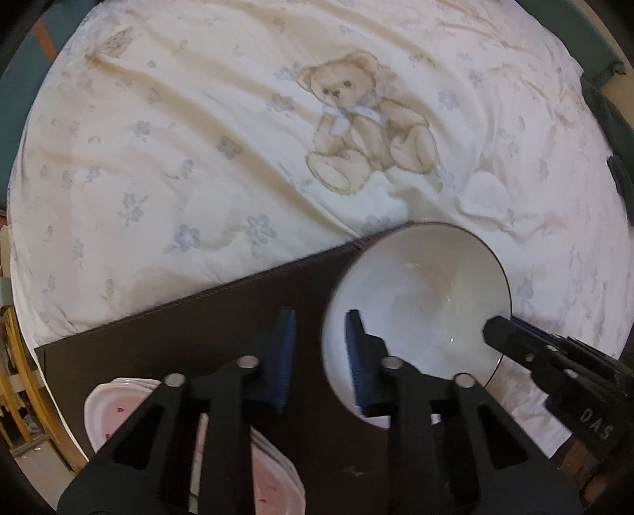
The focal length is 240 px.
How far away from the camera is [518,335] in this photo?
9.1 cm

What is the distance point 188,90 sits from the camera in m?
0.16

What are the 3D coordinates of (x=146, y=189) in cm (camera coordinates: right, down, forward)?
(-13.9, -5.3, 15.6)

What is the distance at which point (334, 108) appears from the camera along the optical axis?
0.544 ft

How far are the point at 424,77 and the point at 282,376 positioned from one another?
238 mm

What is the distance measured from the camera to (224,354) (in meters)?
0.15

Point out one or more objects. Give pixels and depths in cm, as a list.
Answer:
- white bowl [419,305]: 14.0 cm
- white teddy-bear quilt [277,138]: 16.3 cm
- dark board [222,329]: 15.2 cm

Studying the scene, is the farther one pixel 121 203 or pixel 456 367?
pixel 121 203

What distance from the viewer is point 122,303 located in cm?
14.7

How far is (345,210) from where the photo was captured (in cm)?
16.3

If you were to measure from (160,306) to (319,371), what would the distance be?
12.5 cm

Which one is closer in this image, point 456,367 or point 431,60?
point 456,367

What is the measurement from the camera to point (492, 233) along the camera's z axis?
15.5cm

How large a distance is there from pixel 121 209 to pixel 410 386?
22.7cm

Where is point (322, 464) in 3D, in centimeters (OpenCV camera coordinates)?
(0.3, 17.3, 14.6)

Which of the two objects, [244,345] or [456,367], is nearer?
[456,367]

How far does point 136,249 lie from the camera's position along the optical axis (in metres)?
0.15

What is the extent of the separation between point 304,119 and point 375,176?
0.231 feet
